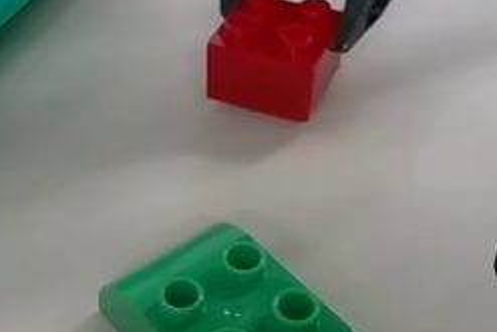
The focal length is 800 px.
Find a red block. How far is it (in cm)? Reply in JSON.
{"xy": [272, 61], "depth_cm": 21.8}
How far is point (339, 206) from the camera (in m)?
0.20
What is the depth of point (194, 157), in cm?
22.0
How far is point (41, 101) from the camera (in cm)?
24.5
